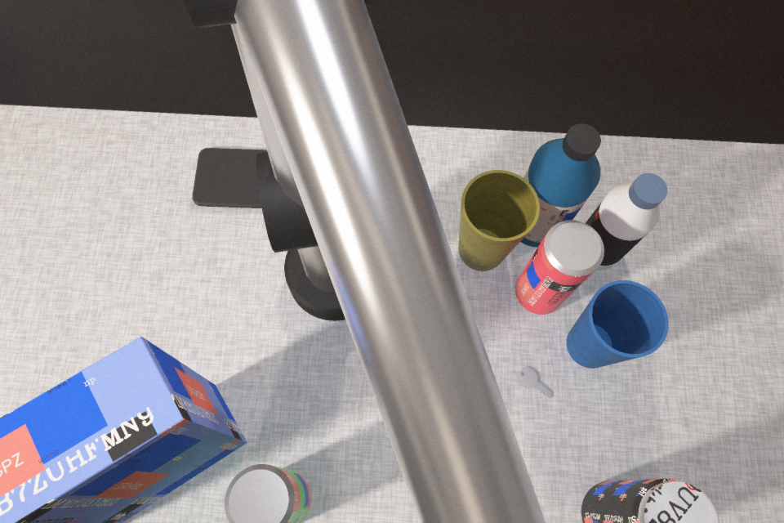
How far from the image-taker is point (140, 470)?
459mm

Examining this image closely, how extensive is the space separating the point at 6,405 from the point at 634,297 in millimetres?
619

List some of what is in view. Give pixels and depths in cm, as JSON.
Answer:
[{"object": "cup", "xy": [496, 216], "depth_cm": 66.5}, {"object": "can", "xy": [267, 496], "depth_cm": 47.2}]

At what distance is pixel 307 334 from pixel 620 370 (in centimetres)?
32.6

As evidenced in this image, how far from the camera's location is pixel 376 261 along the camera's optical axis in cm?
27.8

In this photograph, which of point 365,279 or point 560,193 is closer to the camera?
point 365,279

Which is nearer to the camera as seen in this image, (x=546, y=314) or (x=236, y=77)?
(x=546, y=314)

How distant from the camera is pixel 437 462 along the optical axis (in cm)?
28.8

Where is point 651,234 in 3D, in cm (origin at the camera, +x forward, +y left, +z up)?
(70.0, -29.0, 3.0)

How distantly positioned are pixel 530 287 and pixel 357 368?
0.633 feet

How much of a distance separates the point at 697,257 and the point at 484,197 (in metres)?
0.257

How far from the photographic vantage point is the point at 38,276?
0.668 m

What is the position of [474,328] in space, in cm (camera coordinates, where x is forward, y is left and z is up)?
(30.0, -4.0, -3.2)

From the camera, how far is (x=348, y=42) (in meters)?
0.273

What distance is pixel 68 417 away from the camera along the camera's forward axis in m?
0.413

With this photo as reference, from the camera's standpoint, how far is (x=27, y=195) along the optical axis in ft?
2.297

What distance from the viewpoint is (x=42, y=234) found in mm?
685

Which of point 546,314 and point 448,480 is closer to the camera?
point 448,480
